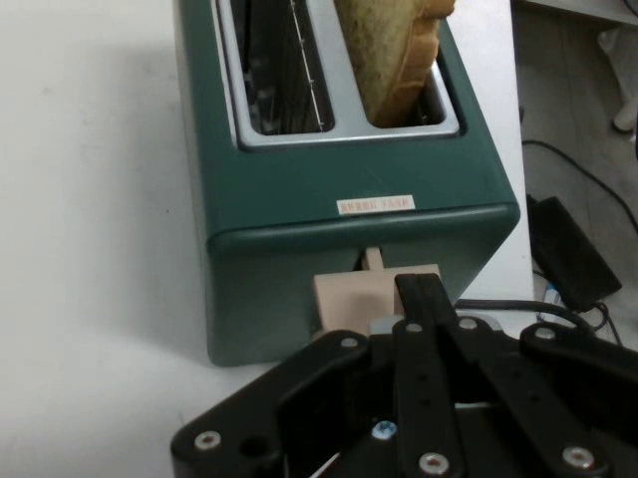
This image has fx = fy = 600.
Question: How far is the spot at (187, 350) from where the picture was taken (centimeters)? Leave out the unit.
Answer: 35.9

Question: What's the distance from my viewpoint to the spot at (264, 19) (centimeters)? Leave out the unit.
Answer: 35.4

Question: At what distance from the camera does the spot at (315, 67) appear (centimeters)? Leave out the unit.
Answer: 27.0

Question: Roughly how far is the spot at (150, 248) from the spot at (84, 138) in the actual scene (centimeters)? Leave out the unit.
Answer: 9.9

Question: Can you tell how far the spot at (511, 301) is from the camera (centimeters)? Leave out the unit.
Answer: 40.4

